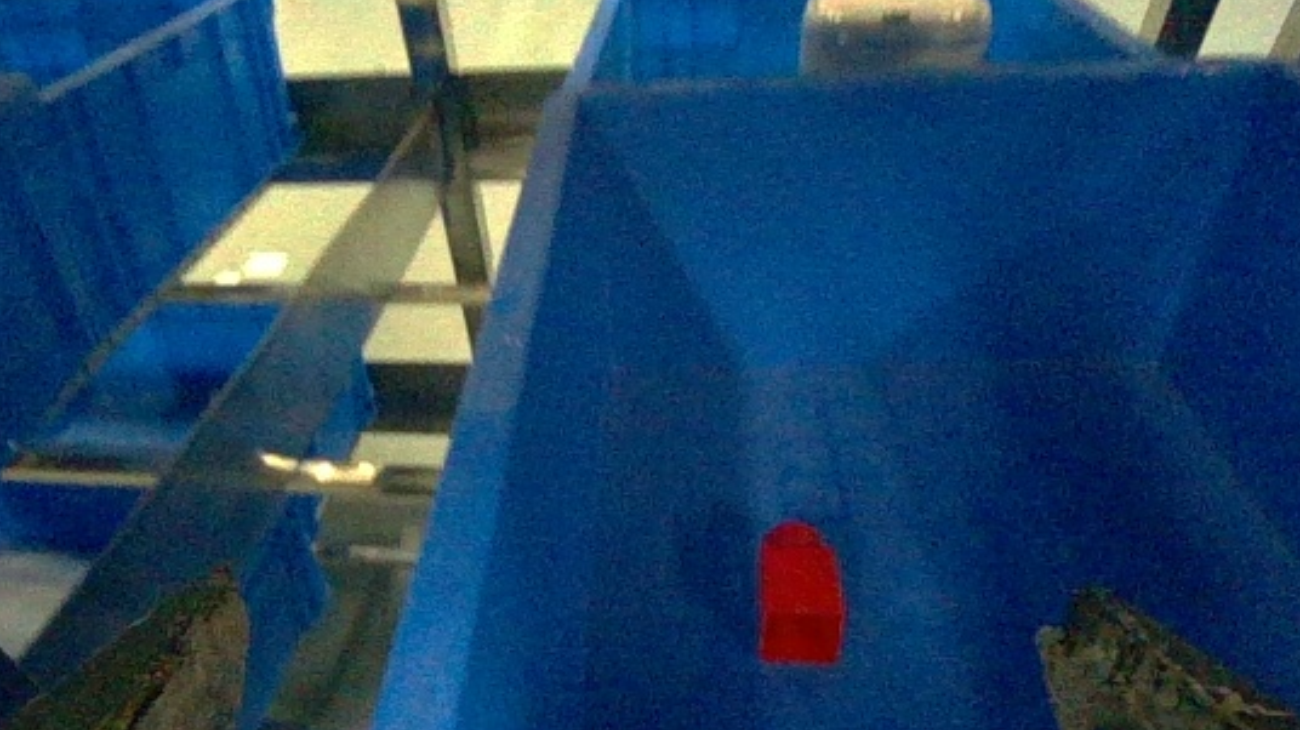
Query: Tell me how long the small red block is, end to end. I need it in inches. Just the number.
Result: 2.3
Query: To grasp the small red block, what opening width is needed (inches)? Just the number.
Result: 1.3
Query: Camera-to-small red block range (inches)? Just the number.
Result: 15.6
